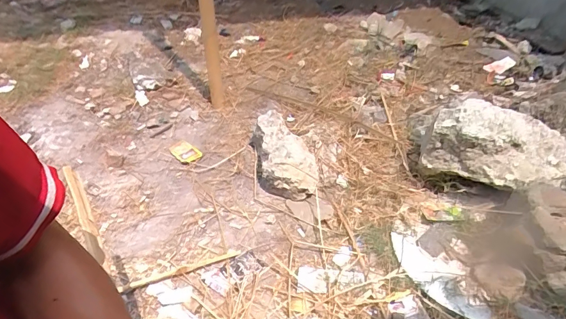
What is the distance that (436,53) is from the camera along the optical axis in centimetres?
160.9

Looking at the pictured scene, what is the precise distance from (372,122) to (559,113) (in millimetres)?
538

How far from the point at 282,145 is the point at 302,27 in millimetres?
897

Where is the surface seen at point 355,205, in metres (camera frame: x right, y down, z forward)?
(0.199, 0.125, 1.026)

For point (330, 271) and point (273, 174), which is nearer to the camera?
point (330, 271)

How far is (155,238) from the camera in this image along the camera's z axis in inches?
37.16

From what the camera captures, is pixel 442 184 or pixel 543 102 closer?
pixel 442 184

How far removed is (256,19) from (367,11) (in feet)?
1.929

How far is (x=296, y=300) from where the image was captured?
0.812 meters

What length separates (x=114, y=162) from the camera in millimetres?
1111

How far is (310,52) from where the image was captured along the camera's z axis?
1.690 m

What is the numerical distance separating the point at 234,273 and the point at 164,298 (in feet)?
0.518

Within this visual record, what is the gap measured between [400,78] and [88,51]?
1253mm

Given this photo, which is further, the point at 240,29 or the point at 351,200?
the point at 240,29

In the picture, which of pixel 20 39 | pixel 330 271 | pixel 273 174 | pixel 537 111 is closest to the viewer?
pixel 330 271

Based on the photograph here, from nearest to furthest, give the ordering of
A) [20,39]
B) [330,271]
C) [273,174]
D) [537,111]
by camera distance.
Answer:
[330,271]
[273,174]
[537,111]
[20,39]

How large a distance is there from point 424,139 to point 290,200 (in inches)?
18.45

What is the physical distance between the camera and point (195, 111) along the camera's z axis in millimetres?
1287

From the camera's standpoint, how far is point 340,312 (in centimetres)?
78.6

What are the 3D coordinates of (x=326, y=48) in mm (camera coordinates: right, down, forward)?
(187, -474, 1598)

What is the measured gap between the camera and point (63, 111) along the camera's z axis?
1287mm

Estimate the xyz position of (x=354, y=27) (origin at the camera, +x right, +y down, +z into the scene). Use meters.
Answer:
(0.333, -0.617, 1.749)

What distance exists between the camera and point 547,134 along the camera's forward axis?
3.252 feet
